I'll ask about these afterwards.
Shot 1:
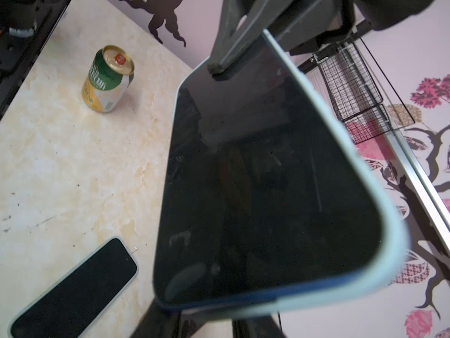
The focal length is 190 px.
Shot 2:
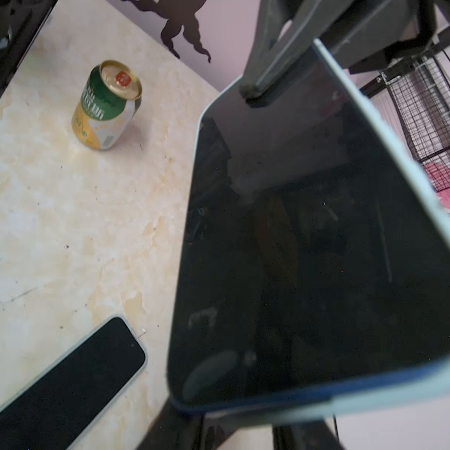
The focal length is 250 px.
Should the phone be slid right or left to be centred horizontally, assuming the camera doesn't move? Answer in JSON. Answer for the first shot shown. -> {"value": "right"}
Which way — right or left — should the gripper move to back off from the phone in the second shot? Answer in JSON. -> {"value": "right"}
